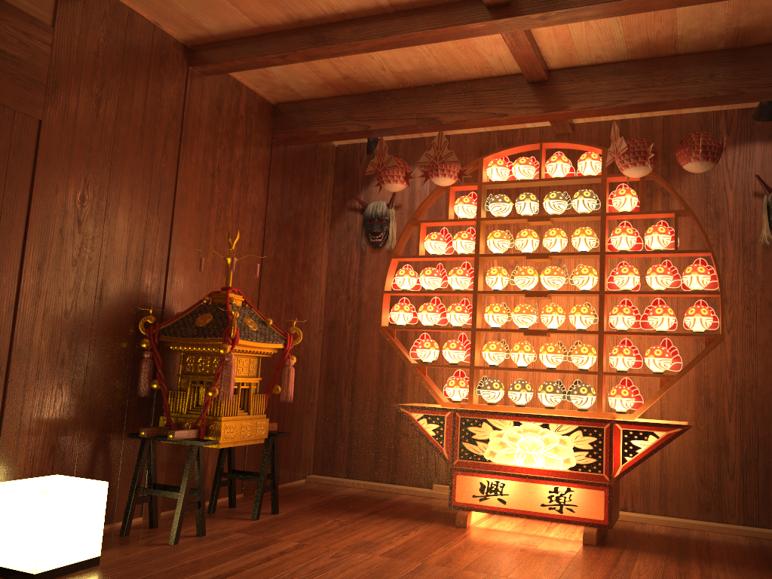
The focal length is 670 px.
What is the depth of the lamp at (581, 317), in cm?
373.4
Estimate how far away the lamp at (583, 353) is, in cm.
369.8
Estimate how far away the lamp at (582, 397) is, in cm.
367.3
